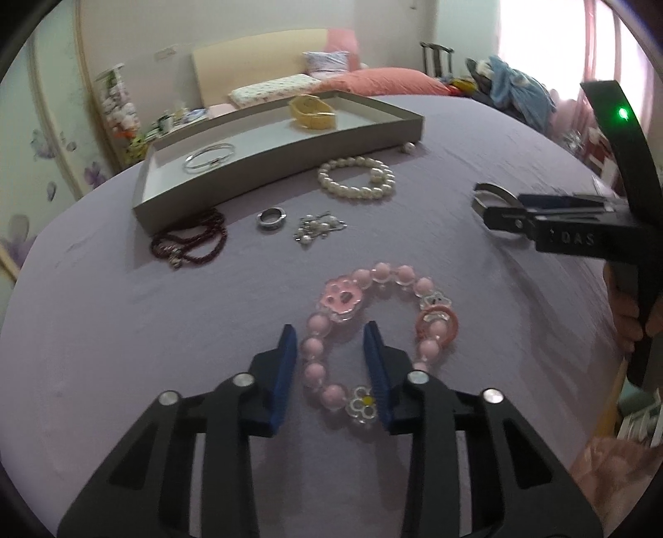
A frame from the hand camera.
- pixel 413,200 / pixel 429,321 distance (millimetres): 116
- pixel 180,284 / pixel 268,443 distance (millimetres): 118
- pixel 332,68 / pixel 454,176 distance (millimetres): 2215
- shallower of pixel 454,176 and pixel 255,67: pixel 454,176
